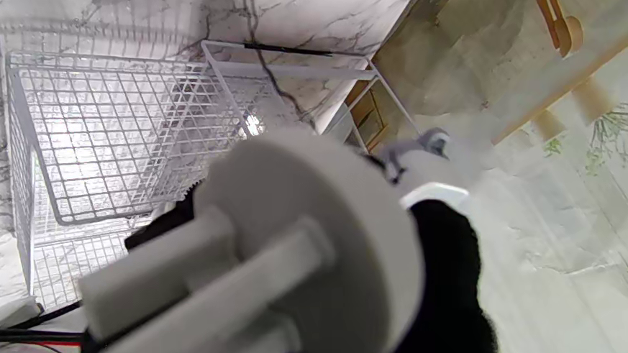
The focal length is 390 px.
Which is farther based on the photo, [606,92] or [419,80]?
[419,80]

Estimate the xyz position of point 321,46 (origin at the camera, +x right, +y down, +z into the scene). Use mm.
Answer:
(6, -152, 486)

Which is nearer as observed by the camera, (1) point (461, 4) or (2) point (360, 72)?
(2) point (360, 72)

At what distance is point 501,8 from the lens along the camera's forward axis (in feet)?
2.069

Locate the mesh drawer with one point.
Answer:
(101,141)

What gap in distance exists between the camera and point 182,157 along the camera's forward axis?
0.511 m

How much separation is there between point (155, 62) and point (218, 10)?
0.076m

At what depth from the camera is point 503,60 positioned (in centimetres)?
63.4

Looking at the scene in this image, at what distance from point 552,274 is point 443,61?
14.94 inches

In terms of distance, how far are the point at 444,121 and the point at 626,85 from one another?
0.256 m

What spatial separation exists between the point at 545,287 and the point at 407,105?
391 mm

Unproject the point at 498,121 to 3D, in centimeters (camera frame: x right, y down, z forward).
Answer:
(27.6, -8.1, 64.7)

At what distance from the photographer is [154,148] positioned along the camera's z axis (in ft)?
1.560

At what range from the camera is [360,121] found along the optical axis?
93.5 centimetres

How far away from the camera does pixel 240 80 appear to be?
414 millimetres

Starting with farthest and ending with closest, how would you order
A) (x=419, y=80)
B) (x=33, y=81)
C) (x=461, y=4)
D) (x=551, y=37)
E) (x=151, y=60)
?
(x=419, y=80) → (x=461, y=4) → (x=551, y=37) → (x=151, y=60) → (x=33, y=81)

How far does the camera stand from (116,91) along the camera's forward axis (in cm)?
36.4

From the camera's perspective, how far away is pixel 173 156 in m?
0.500
